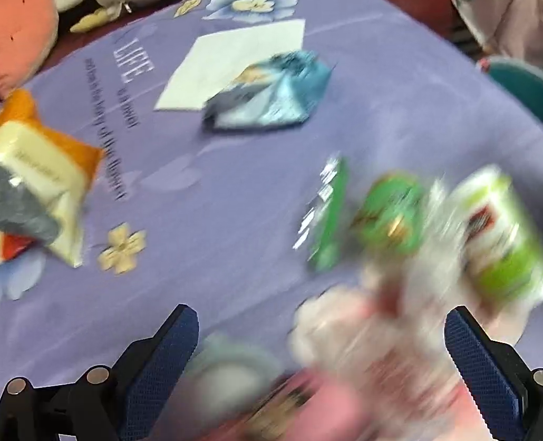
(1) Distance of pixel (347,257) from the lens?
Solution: around 20.4 centimetres
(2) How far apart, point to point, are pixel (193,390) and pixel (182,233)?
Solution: around 10.7 centimetres
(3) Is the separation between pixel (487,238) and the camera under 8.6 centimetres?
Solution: no
